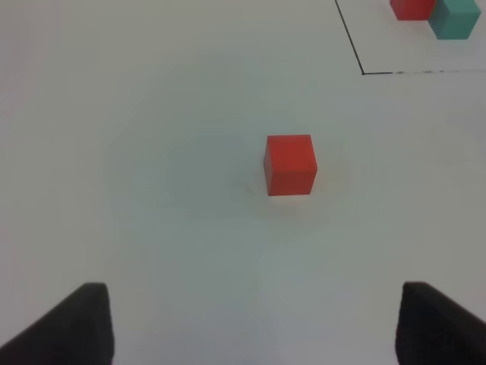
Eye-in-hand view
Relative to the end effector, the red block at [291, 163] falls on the right.
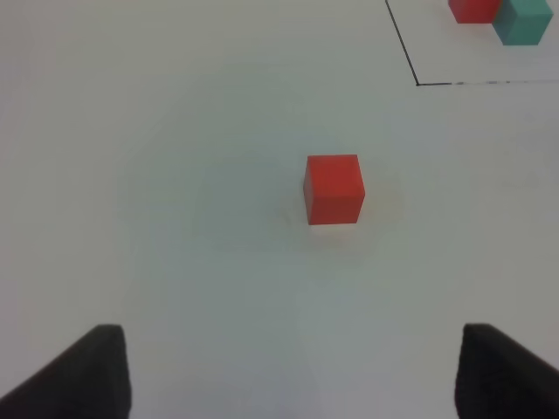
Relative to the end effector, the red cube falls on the right.
